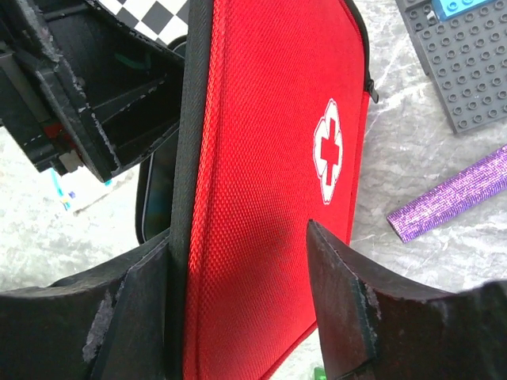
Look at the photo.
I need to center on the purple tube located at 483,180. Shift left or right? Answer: Right
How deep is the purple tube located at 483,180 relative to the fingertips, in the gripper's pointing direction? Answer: 14.0 cm
